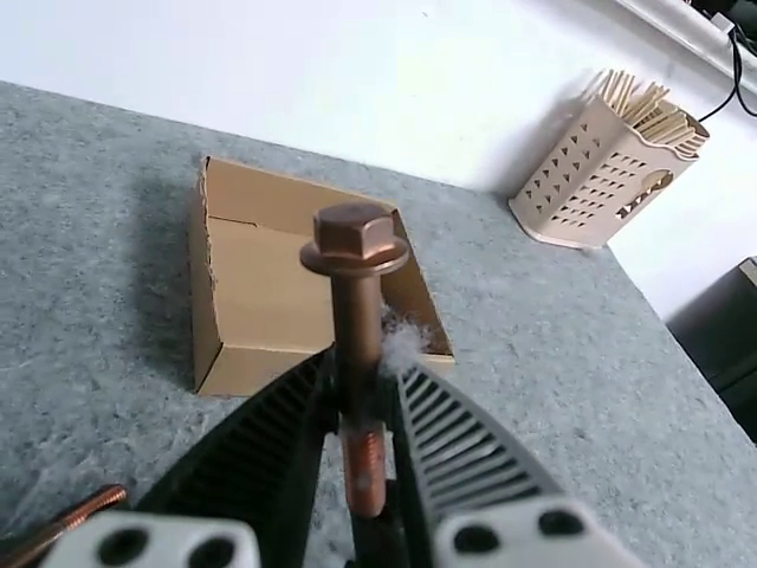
depth to the copper bolt at [109, 496] - 24 centimetres.
object width the beige perforated holder at [603, 172] - 16 centimetres.
greater camera distance (the beige perforated holder at [603, 172], the box at [261, 310]) - The beige perforated holder.
